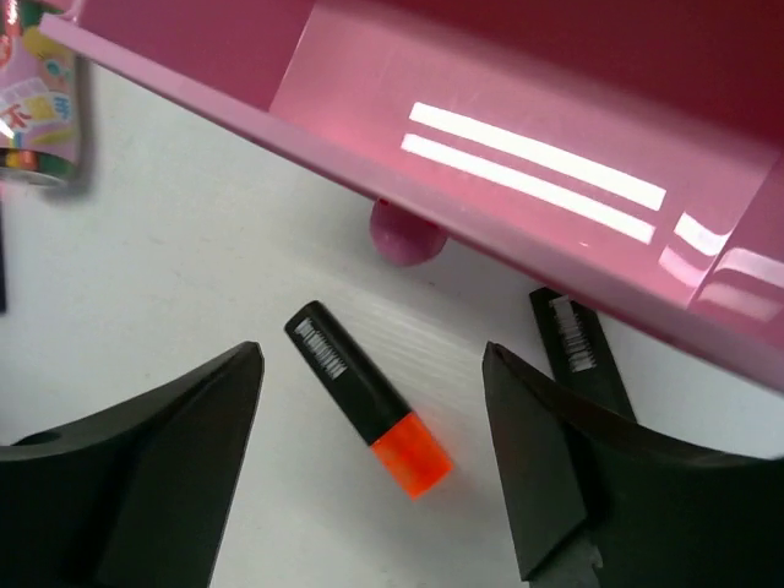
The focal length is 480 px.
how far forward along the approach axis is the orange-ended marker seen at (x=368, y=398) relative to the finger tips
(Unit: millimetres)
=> 25 millimetres.
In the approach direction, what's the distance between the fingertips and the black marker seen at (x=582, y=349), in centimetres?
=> 3.0 centimetres.
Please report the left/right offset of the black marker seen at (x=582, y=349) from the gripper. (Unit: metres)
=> Right: 0.086 metres.
